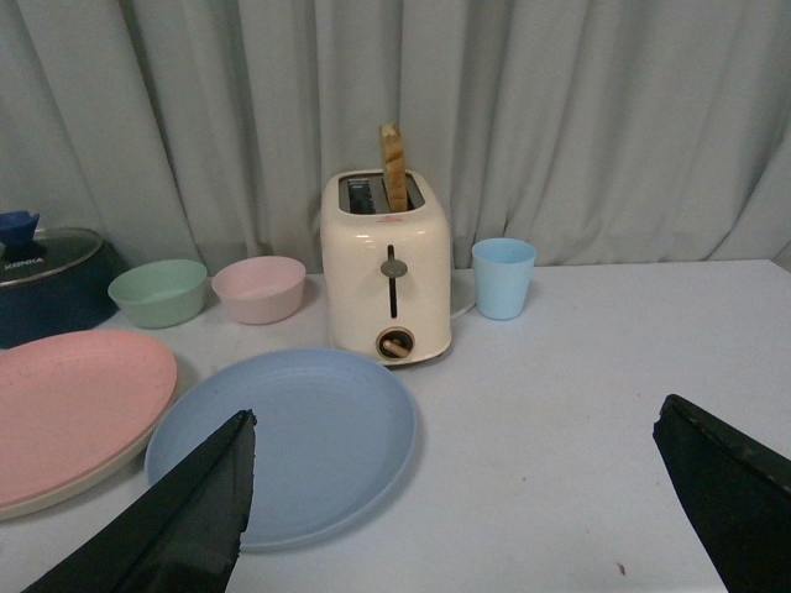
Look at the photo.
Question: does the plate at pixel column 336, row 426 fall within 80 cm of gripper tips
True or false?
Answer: True

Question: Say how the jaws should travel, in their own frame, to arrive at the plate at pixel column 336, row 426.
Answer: You'd move 6 cm left, 26 cm down and 26 cm forward.

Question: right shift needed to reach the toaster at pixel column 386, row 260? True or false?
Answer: False

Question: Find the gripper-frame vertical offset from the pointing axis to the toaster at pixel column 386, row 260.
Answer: The gripper should go 13 cm down.

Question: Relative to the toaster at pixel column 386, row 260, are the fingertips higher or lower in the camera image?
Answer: In the camera image, the fingertips appear lower than the toaster at pixel column 386, row 260.

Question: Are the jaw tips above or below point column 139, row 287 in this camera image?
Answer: The jaw tips appear below point column 139, row 287 in the camera image.

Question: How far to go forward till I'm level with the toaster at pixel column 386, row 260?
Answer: Close to 35 cm.

